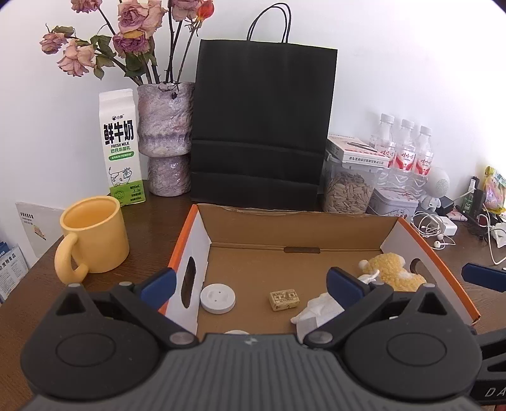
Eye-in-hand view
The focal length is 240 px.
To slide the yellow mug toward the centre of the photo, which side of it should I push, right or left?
left
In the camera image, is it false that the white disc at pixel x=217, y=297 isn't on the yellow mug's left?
no
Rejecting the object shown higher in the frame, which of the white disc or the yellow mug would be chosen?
the white disc
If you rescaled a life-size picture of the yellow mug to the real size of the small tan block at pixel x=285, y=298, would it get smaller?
yes
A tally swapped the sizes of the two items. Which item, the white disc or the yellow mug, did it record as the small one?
the yellow mug
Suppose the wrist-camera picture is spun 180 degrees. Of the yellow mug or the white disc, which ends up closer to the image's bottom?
the yellow mug
